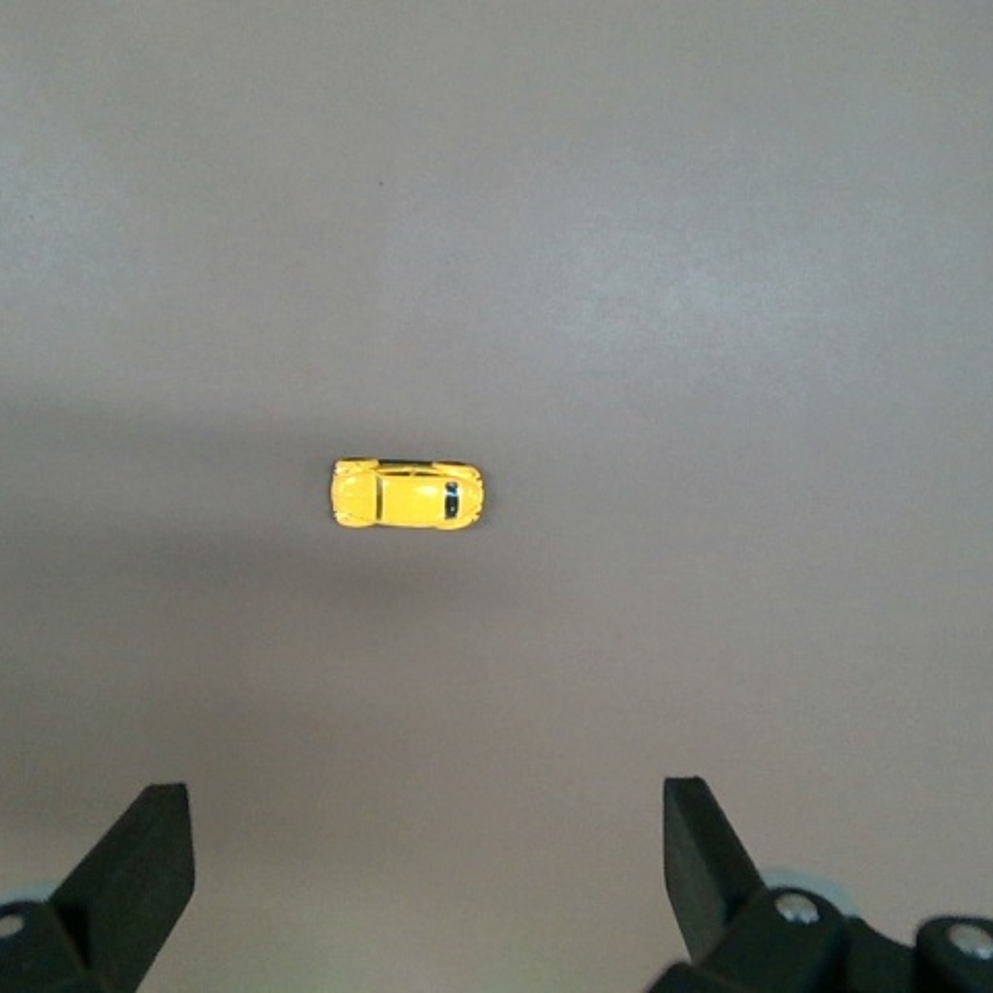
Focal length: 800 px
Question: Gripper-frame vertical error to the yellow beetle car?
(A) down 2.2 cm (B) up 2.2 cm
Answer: B

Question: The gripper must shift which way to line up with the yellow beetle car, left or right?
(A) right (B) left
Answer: B

